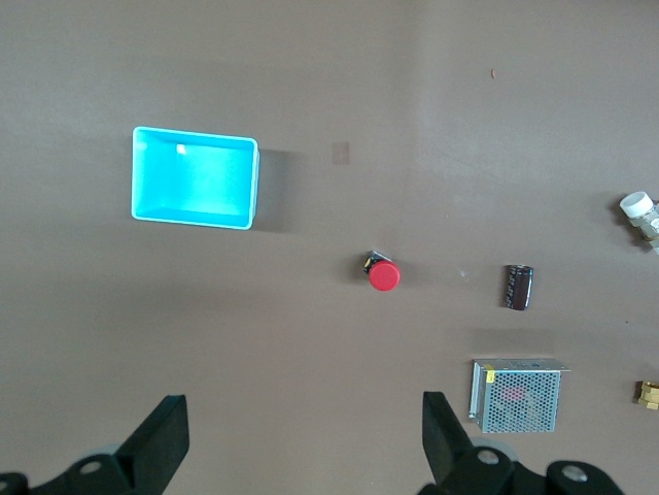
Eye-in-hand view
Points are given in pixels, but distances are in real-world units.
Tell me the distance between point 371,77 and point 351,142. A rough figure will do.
9cm
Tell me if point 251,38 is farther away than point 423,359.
no
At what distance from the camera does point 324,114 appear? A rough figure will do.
53cm
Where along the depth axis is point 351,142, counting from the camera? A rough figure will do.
54cm
